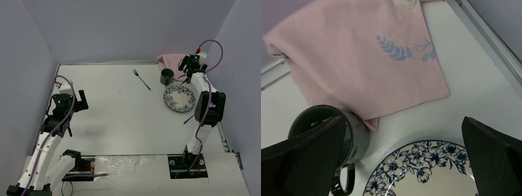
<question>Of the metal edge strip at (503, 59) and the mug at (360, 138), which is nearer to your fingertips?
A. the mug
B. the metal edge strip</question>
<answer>A</answer>
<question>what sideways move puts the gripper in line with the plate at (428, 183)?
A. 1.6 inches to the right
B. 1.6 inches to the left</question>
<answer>A</answer>
